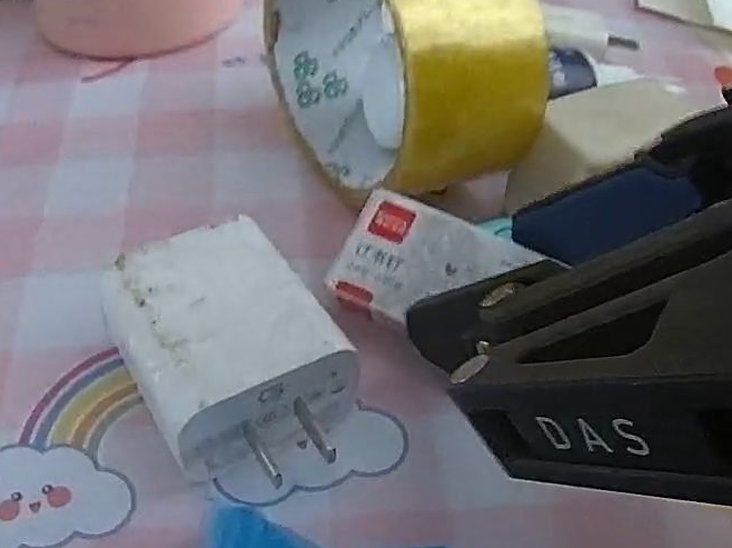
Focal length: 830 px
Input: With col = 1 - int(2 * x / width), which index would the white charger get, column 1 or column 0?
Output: column 1
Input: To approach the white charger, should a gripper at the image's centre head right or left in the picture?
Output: left
